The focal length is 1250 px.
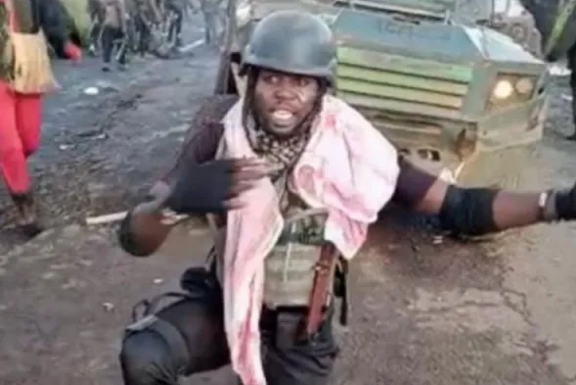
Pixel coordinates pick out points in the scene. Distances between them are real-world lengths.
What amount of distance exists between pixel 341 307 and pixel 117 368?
1576 mm

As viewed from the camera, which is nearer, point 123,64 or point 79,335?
point 79,335

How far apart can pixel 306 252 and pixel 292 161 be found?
0.24 m

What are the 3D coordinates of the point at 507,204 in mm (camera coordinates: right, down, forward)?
(589, 32, 3349)

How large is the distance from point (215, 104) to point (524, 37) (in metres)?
2.03

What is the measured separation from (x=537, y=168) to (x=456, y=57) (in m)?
2.96

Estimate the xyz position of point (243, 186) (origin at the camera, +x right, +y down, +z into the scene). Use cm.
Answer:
(-11, -1, 299)

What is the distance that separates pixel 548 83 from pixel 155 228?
4.64 metres

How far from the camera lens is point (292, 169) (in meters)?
3.22

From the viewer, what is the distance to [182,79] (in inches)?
532

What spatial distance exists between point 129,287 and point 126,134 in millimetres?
4051

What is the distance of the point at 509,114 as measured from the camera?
6647 millimetres

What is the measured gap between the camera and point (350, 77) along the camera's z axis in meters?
6.48

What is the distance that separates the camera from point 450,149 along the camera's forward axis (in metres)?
6.60

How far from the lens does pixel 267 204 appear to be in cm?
318

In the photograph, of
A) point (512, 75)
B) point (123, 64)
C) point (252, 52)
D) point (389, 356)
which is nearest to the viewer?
point (252, 52)

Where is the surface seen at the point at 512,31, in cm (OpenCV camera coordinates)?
(138, -98, 764)

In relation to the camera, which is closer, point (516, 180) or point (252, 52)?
point (252, 52)

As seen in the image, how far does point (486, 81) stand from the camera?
643 cm

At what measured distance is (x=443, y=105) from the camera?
254 inches

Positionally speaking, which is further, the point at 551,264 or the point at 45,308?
the point at 551,264

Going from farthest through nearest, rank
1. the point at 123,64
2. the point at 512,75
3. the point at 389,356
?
the point at 123,64 → the point at 512,75 → the point at 389,356

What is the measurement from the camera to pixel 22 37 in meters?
6.67
